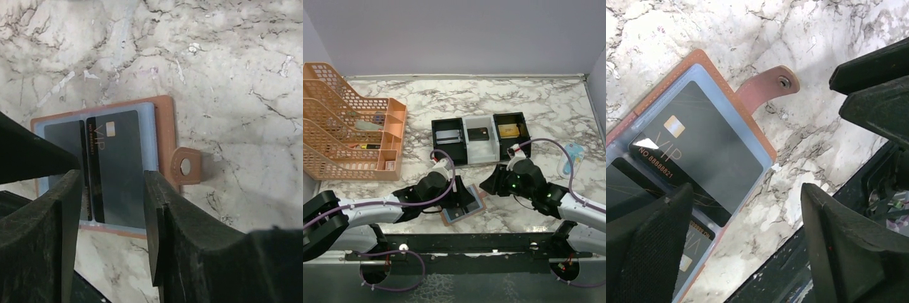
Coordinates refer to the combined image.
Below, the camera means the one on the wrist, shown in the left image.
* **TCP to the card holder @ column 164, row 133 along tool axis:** 6.1 centimeters
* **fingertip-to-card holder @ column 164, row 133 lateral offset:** Right 3.4 centimeters
